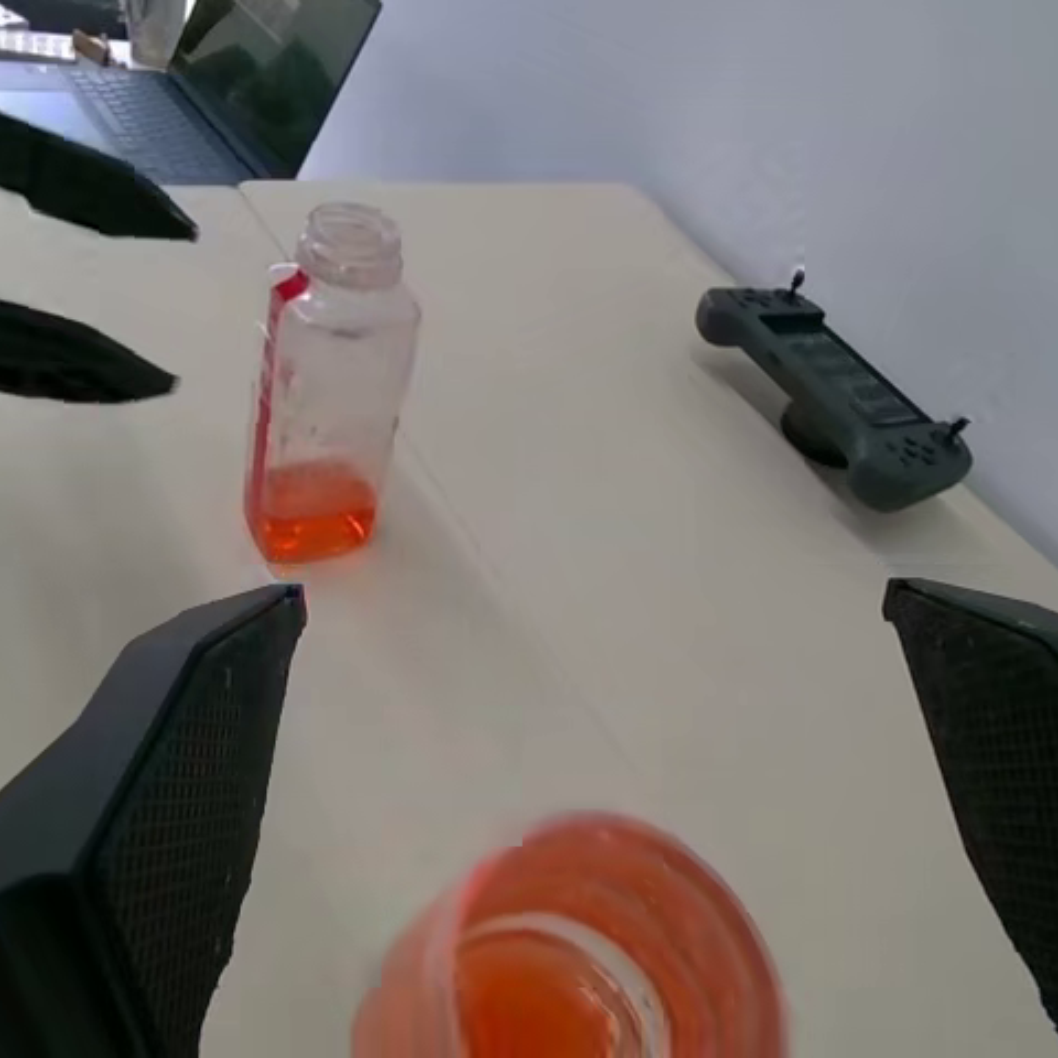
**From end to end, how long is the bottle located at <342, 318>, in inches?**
about 6.2in

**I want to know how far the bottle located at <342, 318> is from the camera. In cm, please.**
about 31.7cm

